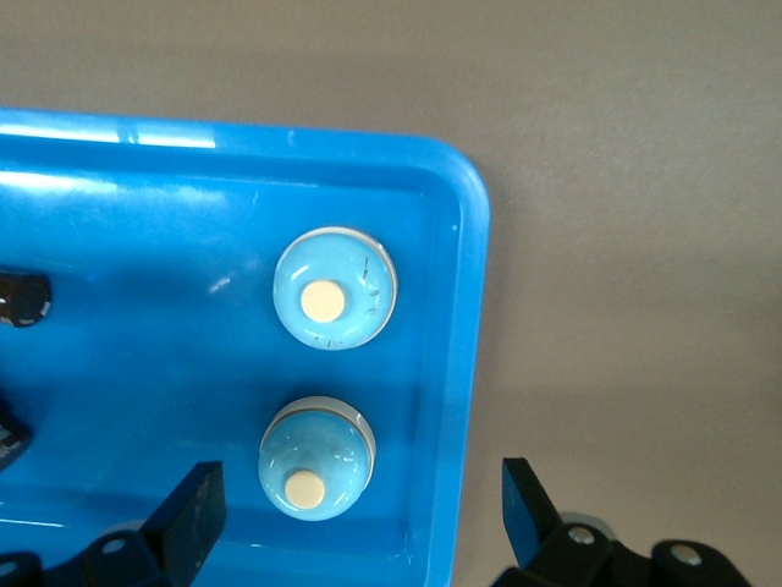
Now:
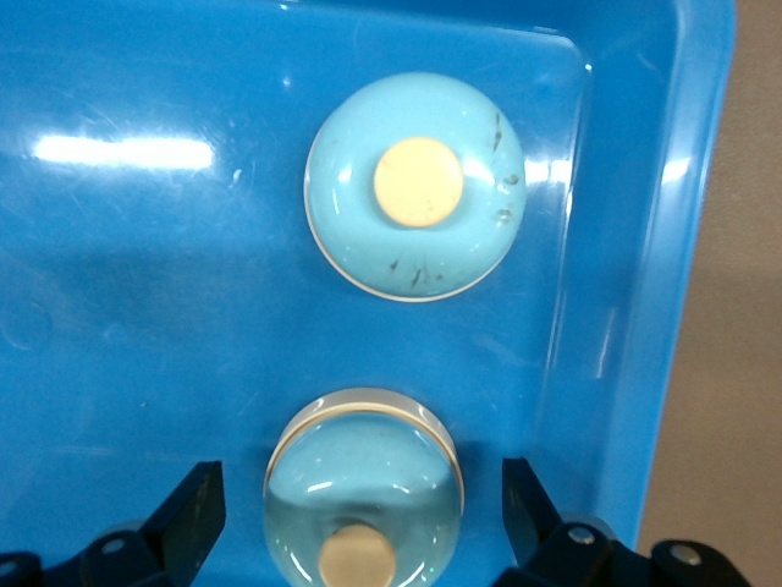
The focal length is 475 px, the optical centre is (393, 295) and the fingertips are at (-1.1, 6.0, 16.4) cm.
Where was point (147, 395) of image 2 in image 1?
[191, 403]
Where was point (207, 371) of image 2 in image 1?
[226, 388]
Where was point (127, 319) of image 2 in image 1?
[178, 361]
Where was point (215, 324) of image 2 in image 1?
[229, 362]
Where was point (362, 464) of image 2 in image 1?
[308, 439]
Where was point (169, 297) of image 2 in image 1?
[203, 347]
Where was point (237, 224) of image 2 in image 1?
[239, 304]
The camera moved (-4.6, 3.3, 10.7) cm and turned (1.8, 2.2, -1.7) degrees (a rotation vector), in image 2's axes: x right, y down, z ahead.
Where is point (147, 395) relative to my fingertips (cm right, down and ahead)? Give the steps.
In image 1: (191, 403)
Lens distortion: small
With the camera's turn undone = (191, 403) rotated by (-1.8, -2.2, 1.7) degrees = (164, 414)
Disparity in y = 414 - 395 = 19 px
Pixels from centre = 414 - 295 = 119 px
Depth = (focal length * move down - pixels from centre * move ahead) / disparity = (475 * 3.3 - 119 * 10.7) / 19 = (1567.5 - 1273.3) / 19 = 294.2 / 19 = 15.5 cm
Right of the camera = (x - centre x) * depth / focal length = (147 - 393) * 15.5 / 475 = -8.0 cm
Down from the camera = (y - centre y) * depth / focal length = (395 - 295) * 15.5 / 475 = 3.3 cm
Offset = (right, down, depth) - fingertips = (-8.0, 3.3, 15.5) - (-1.1, 6.0, 16.4) = (-6.9, -2.7, -0.9) cm
Between the fingers? no
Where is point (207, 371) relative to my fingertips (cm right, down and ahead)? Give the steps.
In image 1: (226, 388)
Lens distortion: small
With the camera's turn undone = (226, 388) rotated by (-1.8, -2.2, 1.7) degrees = (201, 400)
Disparity in y = 400 - 371 = 29 px
Pixels from centre = 400 - 295 = 105 px
Depth = (focal length * move down - pixels from centre * move ahead) / disparity = (475 * 3.3 - 105 * 10.7) / 29 = (1567.5 - 1123.5) / 29 = 444 / 29 = 15.3 cm
Right of the camera = (x - centre x) * depth / focal length = (207 - 393) * 15.3 / 475 = -6.0 cm
Down from the camera = (y - centre y) * depth / focal length = (371 - 295) * 15.3 / 475 = 2.4 cm
Offset = (right, down, depth) - fingertips = (-6.0, 2.4, 15.3) - (-1.1, 6.0, 16.4) = (-4.9, -3.6, -1.1) cm
Between the fingers? no
